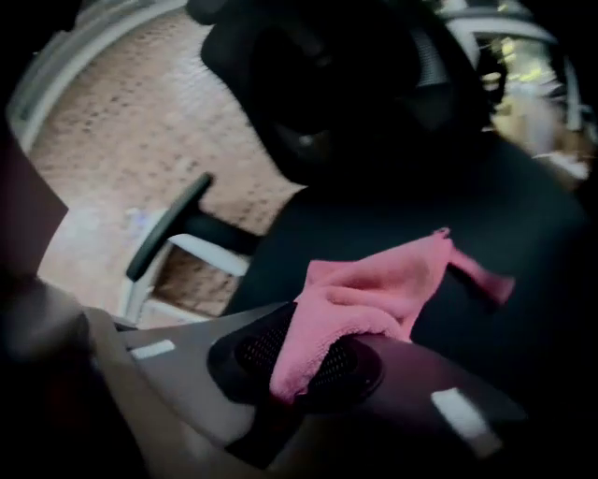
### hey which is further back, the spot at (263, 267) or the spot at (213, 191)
spot at (213, 191)

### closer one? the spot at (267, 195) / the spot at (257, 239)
spot at (257, 239)

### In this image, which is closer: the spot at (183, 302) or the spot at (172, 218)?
spot at (172, 218)

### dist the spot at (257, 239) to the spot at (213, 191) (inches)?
31.5

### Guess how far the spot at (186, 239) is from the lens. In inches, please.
15.3

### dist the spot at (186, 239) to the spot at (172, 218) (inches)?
10.6

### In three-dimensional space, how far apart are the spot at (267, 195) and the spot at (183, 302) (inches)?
44.0

